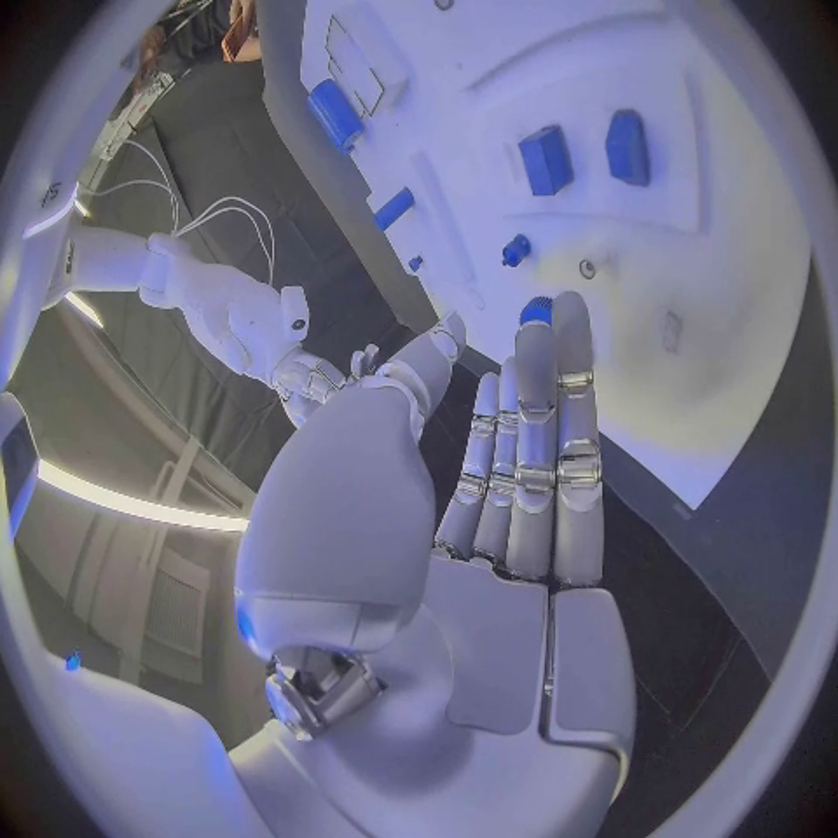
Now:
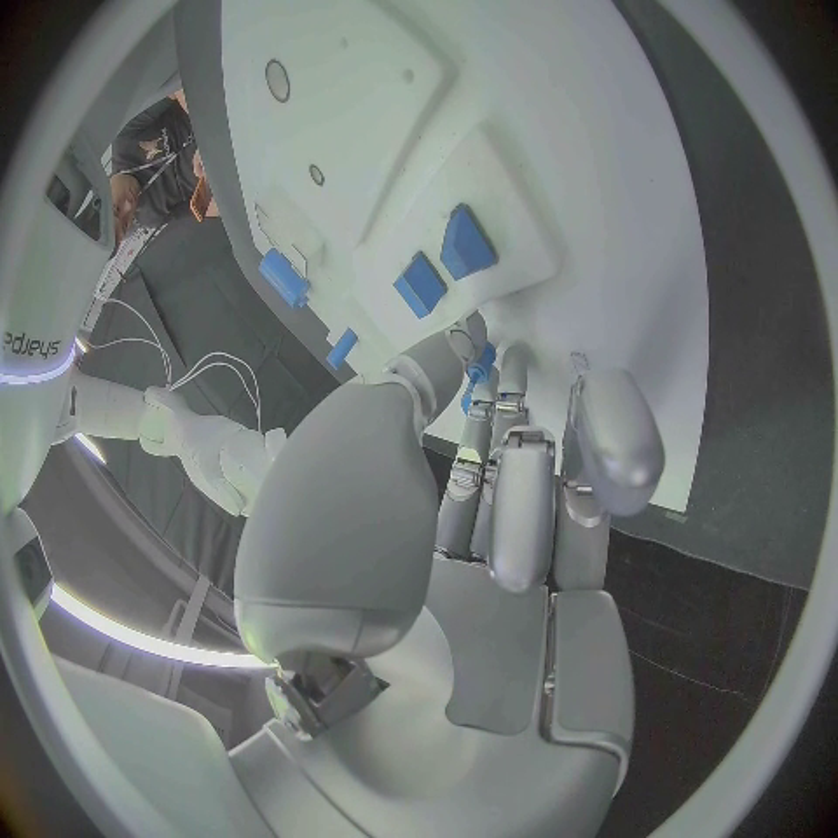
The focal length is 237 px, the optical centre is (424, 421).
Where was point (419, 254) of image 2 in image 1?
[555, 128]
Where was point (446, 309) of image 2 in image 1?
[560, 204]
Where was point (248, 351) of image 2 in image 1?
[263, 207]
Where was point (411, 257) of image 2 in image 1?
[540, 127]
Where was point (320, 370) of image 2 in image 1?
[339, 240]
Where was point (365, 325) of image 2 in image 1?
[430, 190]
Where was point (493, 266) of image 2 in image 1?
[640, 186]
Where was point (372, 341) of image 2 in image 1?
[433, 210]
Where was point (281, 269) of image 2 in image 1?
[334, 104]
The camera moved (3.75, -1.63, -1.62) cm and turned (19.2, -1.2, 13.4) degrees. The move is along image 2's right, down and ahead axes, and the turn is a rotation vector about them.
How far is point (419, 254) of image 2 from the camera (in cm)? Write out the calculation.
Match in image 1: (555, 128)
Lens distortion: too large to triangulate
Estimated depth ≈ 10.8 cm
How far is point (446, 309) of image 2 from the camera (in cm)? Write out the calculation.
Match in image 1: (560, 204)
Lens distortion: too large to triangulate
Estimated depth ≈ 13.3 cm
